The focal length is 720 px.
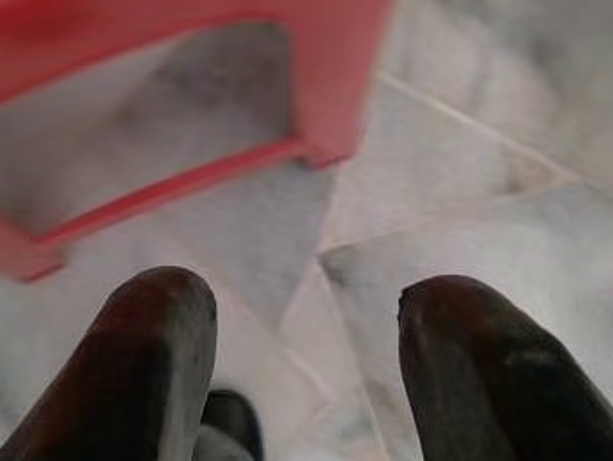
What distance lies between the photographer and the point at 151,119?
621 millimetres

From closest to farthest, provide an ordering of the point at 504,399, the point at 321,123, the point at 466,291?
the point at 504,399
the point at 466,291
the point at 321,123

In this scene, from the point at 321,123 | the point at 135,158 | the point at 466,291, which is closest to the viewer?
the point at 466,291

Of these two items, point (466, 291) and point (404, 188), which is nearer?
point (466, 291)

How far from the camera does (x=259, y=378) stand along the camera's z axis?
0.63 meters

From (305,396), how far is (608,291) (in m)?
0.29

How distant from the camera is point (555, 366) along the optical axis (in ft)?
0.23

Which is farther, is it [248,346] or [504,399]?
[248,346]

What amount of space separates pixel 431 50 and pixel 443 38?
16mm

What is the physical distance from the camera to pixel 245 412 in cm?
61.2

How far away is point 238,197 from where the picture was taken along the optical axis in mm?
630

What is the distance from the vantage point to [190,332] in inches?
3.27

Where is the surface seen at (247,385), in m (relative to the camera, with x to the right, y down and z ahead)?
(-0.054, 0.136, 0.626)

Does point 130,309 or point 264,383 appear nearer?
point 130,309

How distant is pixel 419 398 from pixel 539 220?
0.59 metres

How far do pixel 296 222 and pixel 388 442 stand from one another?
0.690 feet

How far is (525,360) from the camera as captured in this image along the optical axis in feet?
0.24

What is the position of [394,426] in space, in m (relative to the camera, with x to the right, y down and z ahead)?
(0.075, 0.172, 0.634)

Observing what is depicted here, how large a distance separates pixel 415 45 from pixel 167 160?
9.55 inches

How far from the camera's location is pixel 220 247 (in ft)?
2.06

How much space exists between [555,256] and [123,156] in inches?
15.44

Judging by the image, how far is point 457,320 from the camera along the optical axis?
84 mm

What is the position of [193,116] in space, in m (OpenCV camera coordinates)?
(-0.100, -0.100, 0.626)
